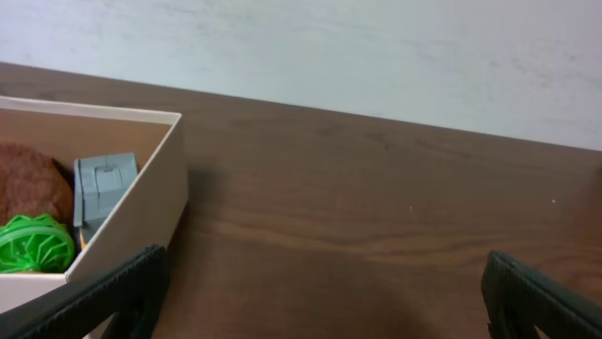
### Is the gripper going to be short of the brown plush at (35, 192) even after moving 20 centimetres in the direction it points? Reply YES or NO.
NO

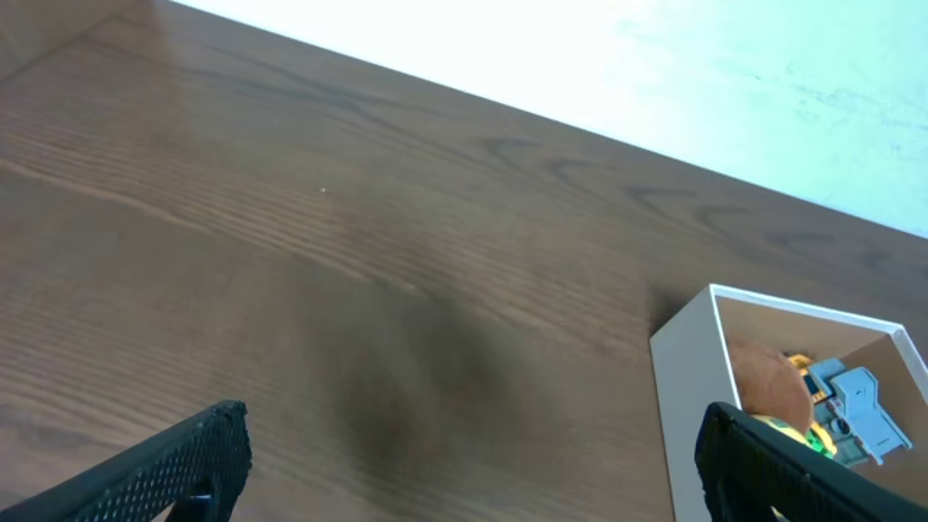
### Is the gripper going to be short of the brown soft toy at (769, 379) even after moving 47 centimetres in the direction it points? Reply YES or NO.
NO

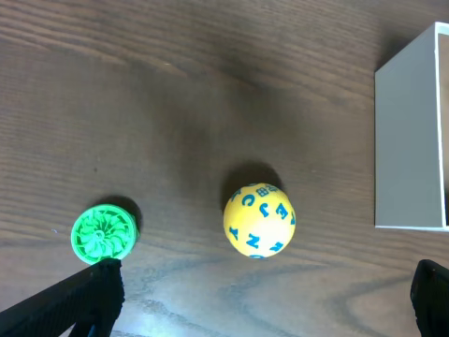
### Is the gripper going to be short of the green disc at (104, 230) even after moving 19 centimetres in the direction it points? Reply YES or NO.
NO

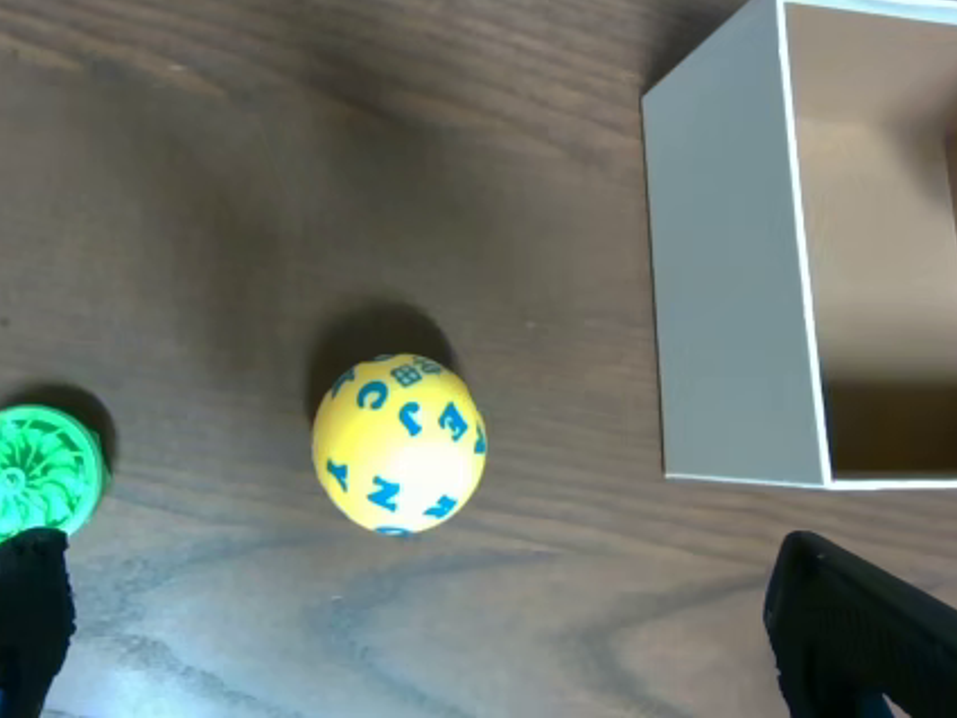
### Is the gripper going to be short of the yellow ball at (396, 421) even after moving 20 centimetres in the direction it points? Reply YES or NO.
NO

